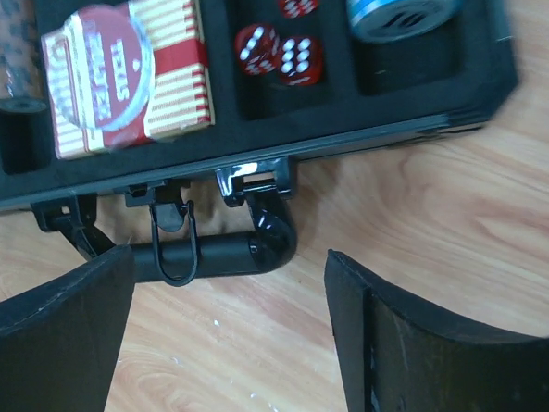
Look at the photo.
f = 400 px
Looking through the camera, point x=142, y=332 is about 257 mm away.
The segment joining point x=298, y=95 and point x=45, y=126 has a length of 165 mm.
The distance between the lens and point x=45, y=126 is 239 mm.
